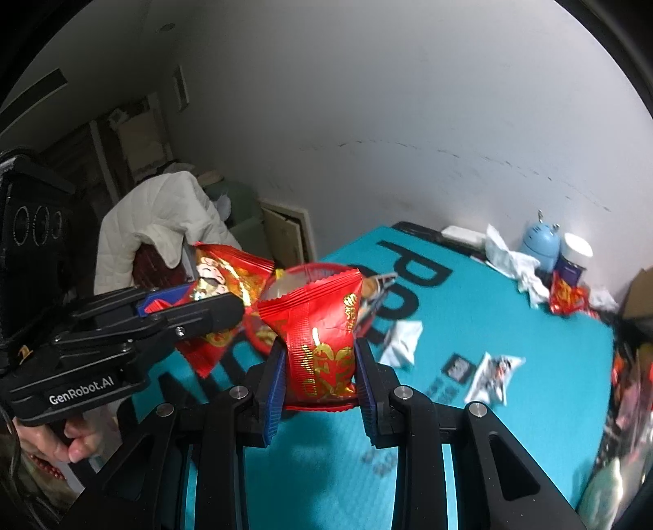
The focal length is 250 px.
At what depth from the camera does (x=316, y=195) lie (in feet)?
2.857

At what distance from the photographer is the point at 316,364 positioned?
9.9 cm

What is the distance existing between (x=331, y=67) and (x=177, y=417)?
2.541 feet

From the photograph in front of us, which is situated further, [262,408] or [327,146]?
[327,146]

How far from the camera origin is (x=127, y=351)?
0.227 ft

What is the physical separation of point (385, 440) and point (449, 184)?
56.0 cm

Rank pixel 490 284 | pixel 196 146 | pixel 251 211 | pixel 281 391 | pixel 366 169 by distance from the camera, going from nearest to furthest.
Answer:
pixel 281 391 → pixel 490 284 → pixel 366 169 → pixel 251 211 → pixel 196 146

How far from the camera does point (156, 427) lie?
0.054m

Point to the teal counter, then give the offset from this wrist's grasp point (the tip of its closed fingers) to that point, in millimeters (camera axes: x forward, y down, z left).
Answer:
[510,326], offset (167, 37, -285)

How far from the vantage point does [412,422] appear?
6.2 centimetres

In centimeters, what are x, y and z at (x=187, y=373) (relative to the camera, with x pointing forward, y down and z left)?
(31.6, 14.0, 19.8)

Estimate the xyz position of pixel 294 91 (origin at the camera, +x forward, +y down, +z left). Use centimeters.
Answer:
(66.0, -62.1, 9.2)

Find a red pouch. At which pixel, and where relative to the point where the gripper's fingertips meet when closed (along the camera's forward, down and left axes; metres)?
(322,326), offset (-0.025, -0.016, 0.001)

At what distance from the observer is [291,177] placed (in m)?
0.936

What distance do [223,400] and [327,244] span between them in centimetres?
92.6

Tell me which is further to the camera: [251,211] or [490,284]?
[251,211]

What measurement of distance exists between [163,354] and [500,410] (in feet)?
1.073

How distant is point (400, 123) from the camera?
19.14 inches

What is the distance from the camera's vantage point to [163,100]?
6.114ft
